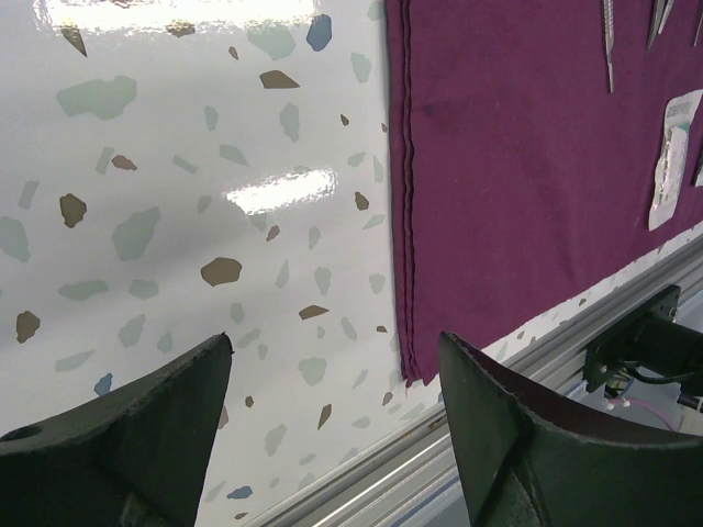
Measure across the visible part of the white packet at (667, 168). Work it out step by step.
Physical span ≈ 13.1 cm
Edges: (654, 228), (685, 94)
Span in the image = √((685 − 654)² + (228 − 94)²) = 138 px
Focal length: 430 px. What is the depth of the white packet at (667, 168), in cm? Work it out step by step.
Distance from the camera = focal length × physical span ÷ span in the image = 430 × 13.1 ÷ 138 = 40.8 cm
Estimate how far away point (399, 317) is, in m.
0.276
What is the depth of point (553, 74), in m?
0.282
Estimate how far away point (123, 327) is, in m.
0.183
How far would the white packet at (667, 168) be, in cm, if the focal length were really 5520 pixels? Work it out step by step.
Distance from the camera = focal length × physical span ÷ span in the image = 5520 × 13.1 ÷ 138 = 524.0 cm
